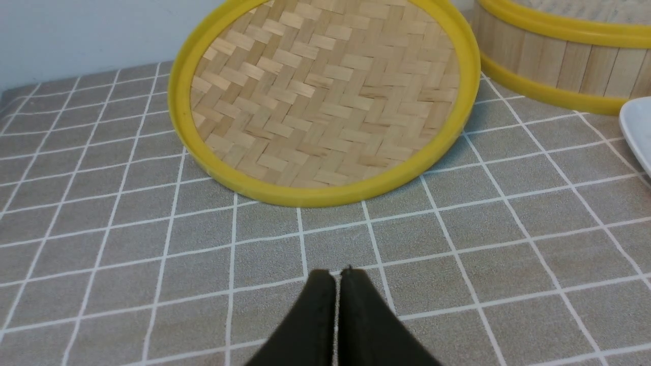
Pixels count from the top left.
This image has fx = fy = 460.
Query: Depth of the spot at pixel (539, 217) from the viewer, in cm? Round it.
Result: ~31 cm
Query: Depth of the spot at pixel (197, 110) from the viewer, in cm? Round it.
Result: ~40 cm
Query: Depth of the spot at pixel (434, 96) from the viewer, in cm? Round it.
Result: ~38 cm
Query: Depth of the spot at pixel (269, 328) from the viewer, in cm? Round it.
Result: ~27 cm
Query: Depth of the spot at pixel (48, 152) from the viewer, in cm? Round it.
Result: ~43 cm
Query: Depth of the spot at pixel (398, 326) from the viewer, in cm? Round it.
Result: ~9 cm
